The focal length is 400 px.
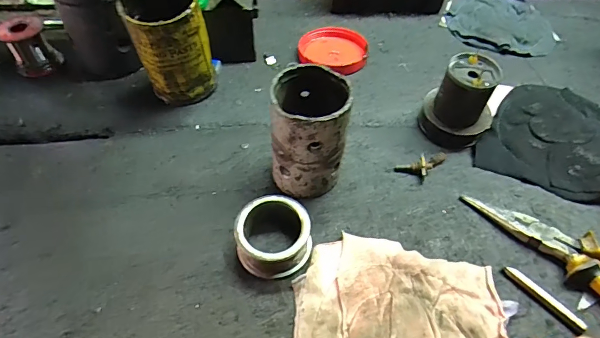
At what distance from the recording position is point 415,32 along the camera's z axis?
23.12 inches

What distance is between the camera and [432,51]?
55.4cm

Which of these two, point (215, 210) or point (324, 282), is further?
point (215, 210)

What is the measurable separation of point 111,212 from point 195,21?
0.201 m

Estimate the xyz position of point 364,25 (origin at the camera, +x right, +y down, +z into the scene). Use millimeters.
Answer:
(95, -211, 588)

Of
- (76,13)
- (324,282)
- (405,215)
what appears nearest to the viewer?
(324,282)

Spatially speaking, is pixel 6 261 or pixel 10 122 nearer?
pixel 6 261

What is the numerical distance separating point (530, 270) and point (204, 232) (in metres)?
0.284

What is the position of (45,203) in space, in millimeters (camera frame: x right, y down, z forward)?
(-246, 33, 387)

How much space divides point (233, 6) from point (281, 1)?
0.178m

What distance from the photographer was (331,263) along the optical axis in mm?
336

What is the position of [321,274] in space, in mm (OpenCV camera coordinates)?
(18, 87, 328)

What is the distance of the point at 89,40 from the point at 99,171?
0.162m

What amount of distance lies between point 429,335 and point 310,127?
0.573 ft

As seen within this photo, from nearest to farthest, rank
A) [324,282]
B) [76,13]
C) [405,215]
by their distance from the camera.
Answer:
[324,282], [405,215], [76,13]

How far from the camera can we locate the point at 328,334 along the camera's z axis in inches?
11.68

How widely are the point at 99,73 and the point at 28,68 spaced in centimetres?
9.5

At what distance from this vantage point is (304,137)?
1.040ft

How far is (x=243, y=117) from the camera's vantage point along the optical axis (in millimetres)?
457

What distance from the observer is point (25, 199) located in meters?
0.388

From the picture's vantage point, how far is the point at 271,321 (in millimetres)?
314

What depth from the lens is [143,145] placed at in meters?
0.430
